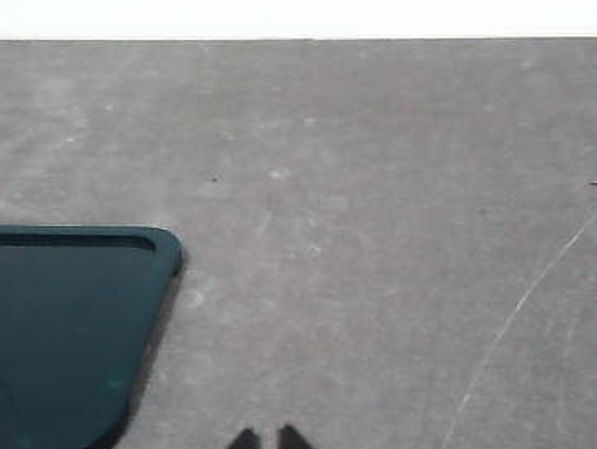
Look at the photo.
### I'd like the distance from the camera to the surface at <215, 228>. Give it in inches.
I'd say 16.2 in.

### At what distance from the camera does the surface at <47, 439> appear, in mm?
268 mm, roughly.

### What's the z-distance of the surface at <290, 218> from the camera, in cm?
Looks like 41.9 cm.

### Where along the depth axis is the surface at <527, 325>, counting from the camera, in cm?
Approximately 33.4 cm.

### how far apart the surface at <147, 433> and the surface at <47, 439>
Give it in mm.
Roughly 36 mm.

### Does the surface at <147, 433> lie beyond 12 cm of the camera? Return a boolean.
True

